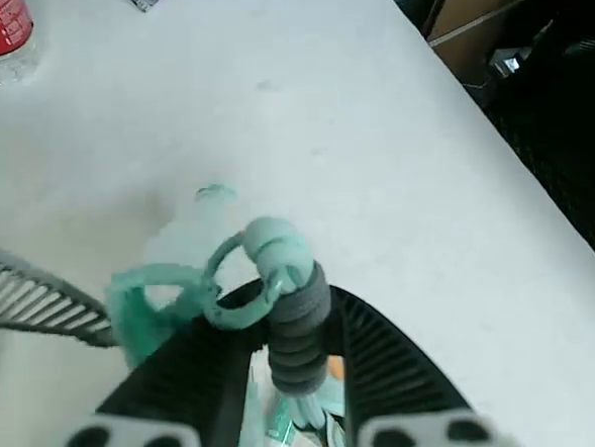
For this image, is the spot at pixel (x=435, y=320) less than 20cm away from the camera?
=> no
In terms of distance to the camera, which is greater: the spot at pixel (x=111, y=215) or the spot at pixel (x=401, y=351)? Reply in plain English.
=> The spot at pixel (x=111, y=215) is the more distant one.
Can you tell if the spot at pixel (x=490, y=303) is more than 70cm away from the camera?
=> no
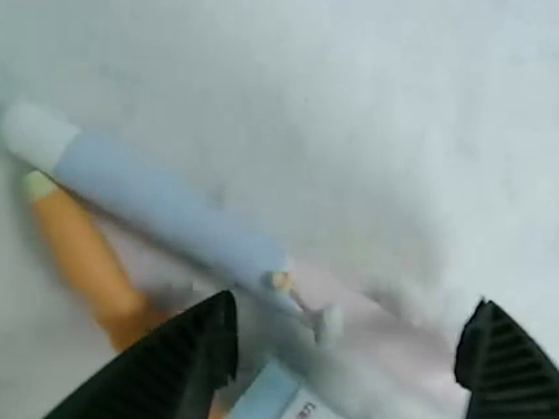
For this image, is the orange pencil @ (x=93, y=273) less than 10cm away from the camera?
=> no
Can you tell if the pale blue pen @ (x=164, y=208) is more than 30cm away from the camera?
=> no
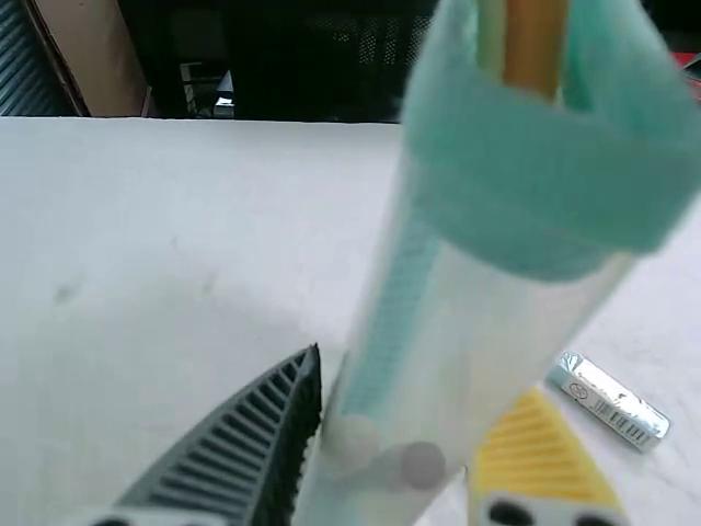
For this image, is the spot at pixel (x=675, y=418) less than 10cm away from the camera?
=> no
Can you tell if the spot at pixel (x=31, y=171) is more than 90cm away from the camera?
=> no
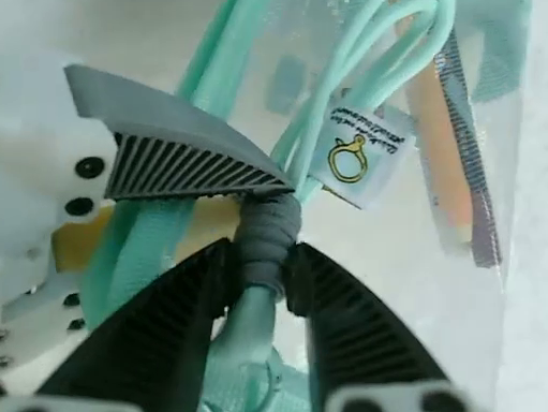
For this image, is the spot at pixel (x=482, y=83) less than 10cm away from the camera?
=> no
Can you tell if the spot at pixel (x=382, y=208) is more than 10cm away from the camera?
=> yes
